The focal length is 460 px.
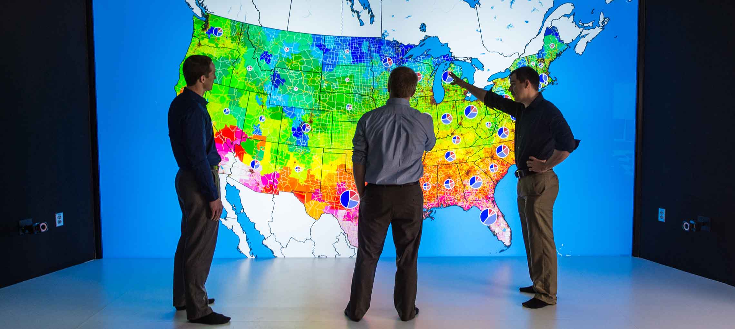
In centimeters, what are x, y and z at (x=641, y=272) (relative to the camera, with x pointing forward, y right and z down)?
(339, 200, 79)

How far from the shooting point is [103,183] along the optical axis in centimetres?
369

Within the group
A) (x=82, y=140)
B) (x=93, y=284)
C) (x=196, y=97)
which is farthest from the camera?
(x=82, y=140)

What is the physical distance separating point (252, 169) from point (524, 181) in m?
2.08

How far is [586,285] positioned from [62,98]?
3.93 meters

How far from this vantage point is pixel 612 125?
385 cm

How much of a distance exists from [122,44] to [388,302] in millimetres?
2858

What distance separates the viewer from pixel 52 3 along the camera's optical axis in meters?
3.31

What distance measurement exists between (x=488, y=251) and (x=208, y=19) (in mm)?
2950

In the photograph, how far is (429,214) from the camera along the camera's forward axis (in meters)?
3.81

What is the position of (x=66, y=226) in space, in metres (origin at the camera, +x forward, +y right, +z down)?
(3.46, -2.25, 0.46)

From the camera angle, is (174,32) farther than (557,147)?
Yes

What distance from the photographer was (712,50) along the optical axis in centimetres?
322

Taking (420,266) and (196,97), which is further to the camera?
(420,266)

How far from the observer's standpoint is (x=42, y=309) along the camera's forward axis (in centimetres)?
258

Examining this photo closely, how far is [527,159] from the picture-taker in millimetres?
2734

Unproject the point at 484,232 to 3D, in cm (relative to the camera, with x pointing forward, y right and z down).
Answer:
(382, 96, 56)

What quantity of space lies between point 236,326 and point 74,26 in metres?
2.71

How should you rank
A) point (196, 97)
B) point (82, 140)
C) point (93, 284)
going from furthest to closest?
1. point (82, 140)
2. point (93, 284)
3. point (196, 97)

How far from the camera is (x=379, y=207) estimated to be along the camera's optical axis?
7.68ft

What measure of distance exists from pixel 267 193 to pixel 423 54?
169 cm

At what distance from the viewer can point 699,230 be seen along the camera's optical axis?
10.9 feet

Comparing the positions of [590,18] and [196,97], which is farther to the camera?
[590,18]
